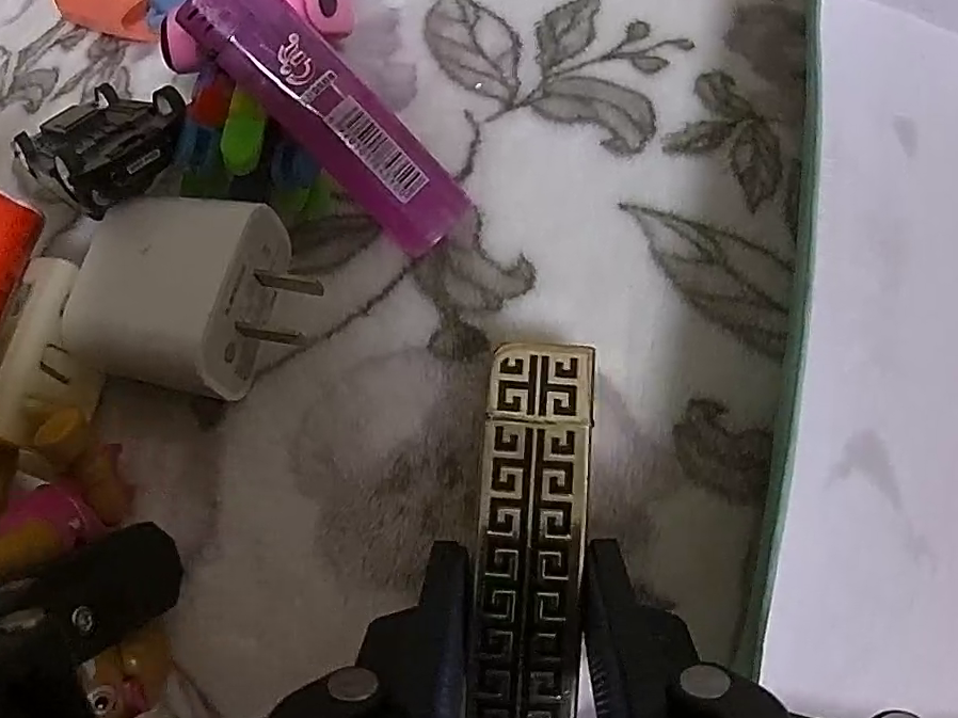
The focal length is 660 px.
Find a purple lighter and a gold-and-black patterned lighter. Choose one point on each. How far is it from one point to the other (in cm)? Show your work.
Purple lighter: at (261, 41), depth ≈ 11.4 cm
Gold-and-black patterned lighter: at (522, 657), depth ≈ 10.8 cm
Difference in the image plane ≈ 13.0 cm
Depth difference = 11.4 − 10.8 = 0.6 cm
Straight-line distance = √(difference in the image plane² + depth difference²) = √(13.0² + 0.6²) = 13.0 cm
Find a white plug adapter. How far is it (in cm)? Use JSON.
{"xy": [178, 282], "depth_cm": 12.2}
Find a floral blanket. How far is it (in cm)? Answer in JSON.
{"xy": [581, 21], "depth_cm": 16.7}
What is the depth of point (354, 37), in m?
0.171
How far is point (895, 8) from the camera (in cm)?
16.0
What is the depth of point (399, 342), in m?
0.143
